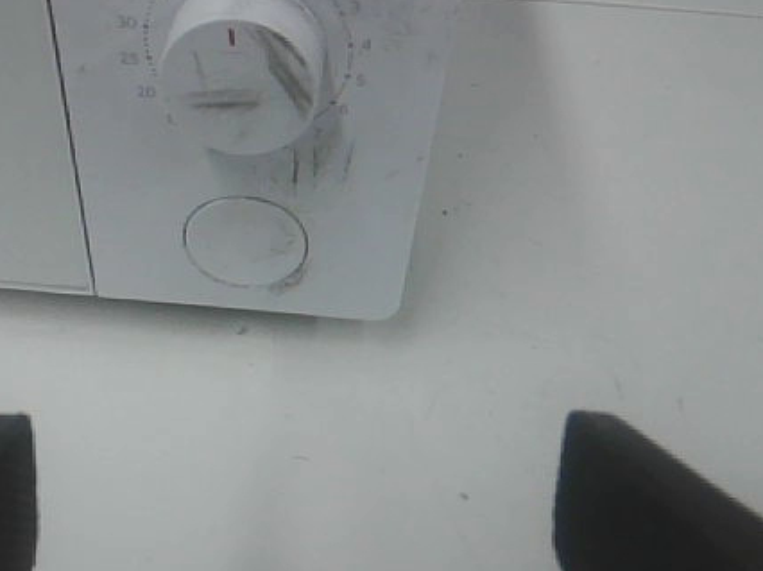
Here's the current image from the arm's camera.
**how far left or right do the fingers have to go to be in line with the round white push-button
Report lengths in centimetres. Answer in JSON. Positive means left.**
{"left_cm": 1.2}

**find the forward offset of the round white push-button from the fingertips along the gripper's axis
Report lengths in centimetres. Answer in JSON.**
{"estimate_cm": 13.7}

